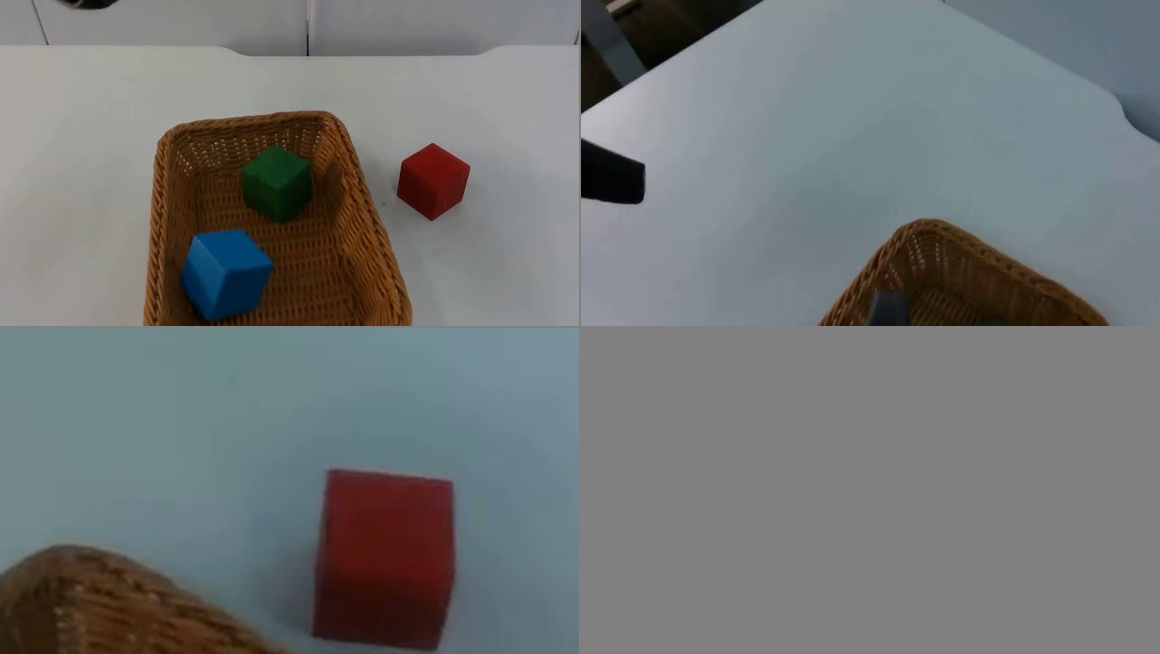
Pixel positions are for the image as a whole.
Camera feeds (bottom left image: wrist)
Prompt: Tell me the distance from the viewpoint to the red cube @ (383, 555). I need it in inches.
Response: approximately 19.5 in

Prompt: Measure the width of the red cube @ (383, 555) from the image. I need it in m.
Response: approximately 0.051 m

